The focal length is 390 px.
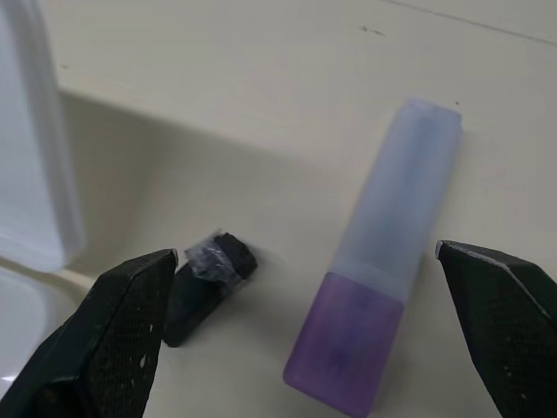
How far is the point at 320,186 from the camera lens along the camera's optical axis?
146 millimetres

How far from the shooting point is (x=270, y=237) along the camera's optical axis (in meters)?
0.137

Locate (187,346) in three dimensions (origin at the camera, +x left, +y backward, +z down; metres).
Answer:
(0.029, -0.120, 0.043)

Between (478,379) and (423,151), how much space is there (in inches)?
3.21

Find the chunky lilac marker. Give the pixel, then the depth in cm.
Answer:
(375,313), 11.8 cm

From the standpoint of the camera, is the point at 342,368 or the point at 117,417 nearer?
the point at 117,417

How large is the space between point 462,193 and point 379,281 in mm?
50

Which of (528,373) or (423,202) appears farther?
(423,202)

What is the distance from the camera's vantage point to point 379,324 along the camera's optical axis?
0.116m

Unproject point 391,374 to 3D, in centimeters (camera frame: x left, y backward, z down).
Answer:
(-3.3, -11.2, 4.9)

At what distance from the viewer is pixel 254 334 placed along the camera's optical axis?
4.78 inches

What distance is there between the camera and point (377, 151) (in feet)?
0.494

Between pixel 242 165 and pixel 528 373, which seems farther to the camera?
pixel 242 165

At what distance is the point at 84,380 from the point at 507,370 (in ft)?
0.245

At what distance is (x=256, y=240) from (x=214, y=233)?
0.051 feet

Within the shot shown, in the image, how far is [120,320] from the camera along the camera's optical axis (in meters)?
0.066

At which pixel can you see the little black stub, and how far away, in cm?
(207, 271), 12.2 cm

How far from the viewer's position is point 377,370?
11.0 centimetres

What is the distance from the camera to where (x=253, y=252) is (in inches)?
5.32
